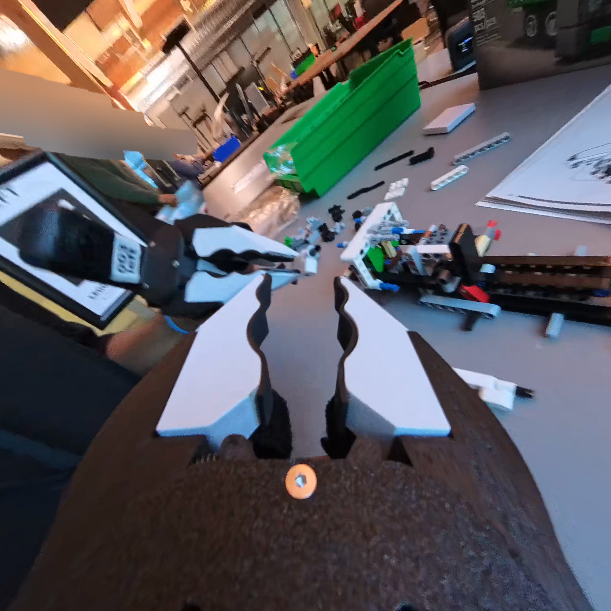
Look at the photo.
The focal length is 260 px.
* **distance camera to the partly built lego model seen at 413,257:** 19.0 centimetres
* **depth gap the spot at 435,108 vs the spot at 560,350:** 30.2 centimetres
* **closer one (the spot at 298,268, the green bin seen at 357,132):** The spot at 298,268
* **camera range to the spot at 462,139:** 34.1 centimetres
